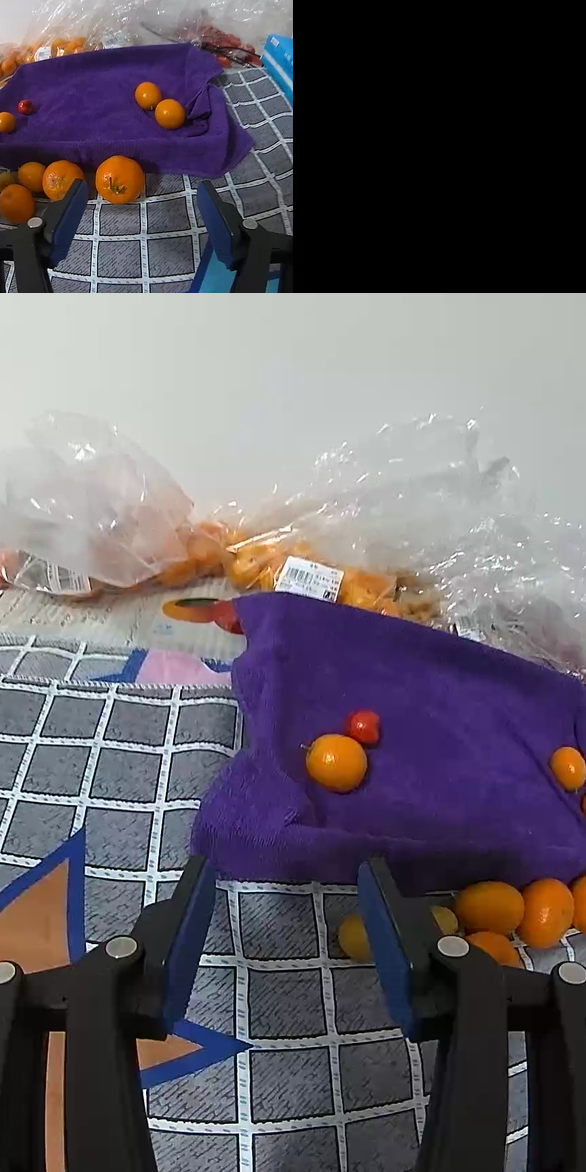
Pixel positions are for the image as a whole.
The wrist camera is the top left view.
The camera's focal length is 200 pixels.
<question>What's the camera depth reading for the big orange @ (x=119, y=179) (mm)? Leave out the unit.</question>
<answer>159</answer>
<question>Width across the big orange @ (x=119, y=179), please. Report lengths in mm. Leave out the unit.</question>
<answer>42</answer>
